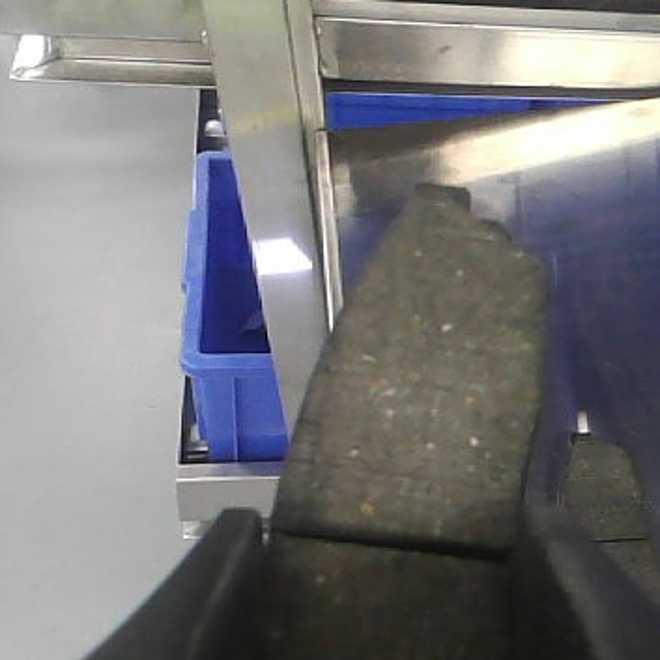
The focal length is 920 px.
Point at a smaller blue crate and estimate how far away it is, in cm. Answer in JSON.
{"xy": [221, 376], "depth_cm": 84.4}
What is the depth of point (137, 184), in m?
1.891
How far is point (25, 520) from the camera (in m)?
1.323
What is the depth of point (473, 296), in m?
0.165
